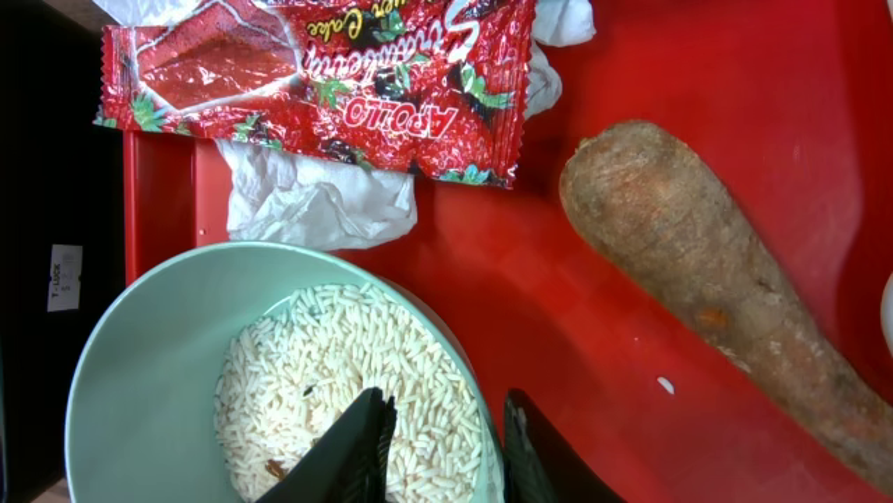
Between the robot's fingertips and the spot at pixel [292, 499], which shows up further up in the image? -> The robot's fingertips
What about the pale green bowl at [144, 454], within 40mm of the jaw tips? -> No
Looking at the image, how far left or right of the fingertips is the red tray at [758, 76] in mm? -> Right 86mm
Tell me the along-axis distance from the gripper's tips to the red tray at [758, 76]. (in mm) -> 61mm
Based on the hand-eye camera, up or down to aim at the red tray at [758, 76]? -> Up
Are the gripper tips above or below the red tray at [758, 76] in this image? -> Below
